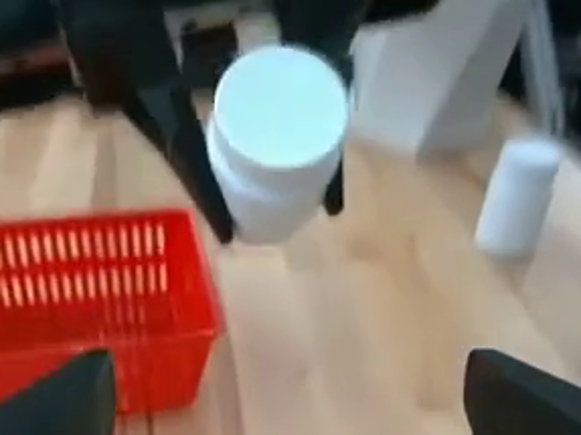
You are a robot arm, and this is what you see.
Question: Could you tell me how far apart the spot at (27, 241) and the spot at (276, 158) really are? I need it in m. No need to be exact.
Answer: 0.24 metres

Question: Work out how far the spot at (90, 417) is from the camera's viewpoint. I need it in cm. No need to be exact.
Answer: 9 centimetres

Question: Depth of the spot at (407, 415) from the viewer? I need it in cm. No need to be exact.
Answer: 33 centimetres

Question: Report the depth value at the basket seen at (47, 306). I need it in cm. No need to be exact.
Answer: 37 centimetres

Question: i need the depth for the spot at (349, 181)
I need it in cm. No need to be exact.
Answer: 54 centimetres

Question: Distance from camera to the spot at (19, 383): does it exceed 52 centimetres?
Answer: No

